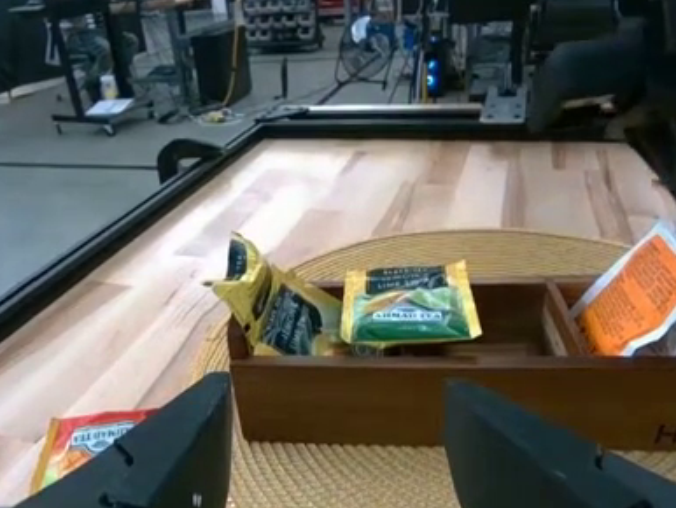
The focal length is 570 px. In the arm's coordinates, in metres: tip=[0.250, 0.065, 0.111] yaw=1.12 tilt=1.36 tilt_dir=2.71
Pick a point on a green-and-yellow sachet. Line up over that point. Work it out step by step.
Green-and-yellow sachet: pixel (407, 309)
Where the gripper would land: below the image
Error right in the image ~ 0.037 m
Error up in the image ~ 0.147 m
Image right, in the arm's axes = (cos(yaw), sin(yaw)) = (cos(1.12), sin(1.12)) = (0.436, 0.900)
Image up, in the arm's axes = (-sin(yaw), cos(yaw)) = (-0.900, 0.436)
Move = error right * image right + error up * image up = 0.037 * (0.436, 0.900) + 0.147 * (-0.900, 0.436) = (-0.116, 0.097) m
New position = tip + move = (0.250, 0.065) + (-0.116, 0.097) = (0.134, 0.162) m
Distance to move = sqrt((-0.116)**2 + 0.097**2) = 0.151 m
Already lined up (within 0.02 m)? 0.151 >= 0.02, so no
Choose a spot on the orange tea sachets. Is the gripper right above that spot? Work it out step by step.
Orange tea sachets: pixel (662, 296)
Where the gripper would land: below the image
Error right in the image ~ 0.142 m
Error up in the image ~ 0.123 m
Image right, in the arm's axes = (cos(yaw), sin(yaw)) = (cos(1.12), sin(1.12)) = (0.436, 0.900)
Image up, in the arm's axes = (-sin(yaw), cos(yaw)) = (-0.900, 0.436)
Move = error right * image right + error up * image up = 0.142 * (0.436, 0.900) + 0.123 * (-0.900, 0.436) = (-0.049, 0.181) m
New position = tip + move = (0.250, 0.065) + (-0.049, 0.181) = (0.201, 0.246) m
Distance to move = sqrt((-0.049)**2 + 0.181**2) = 0.188 m
Lined up (within 0.02 m)? 0.188 >= 0.02, so no
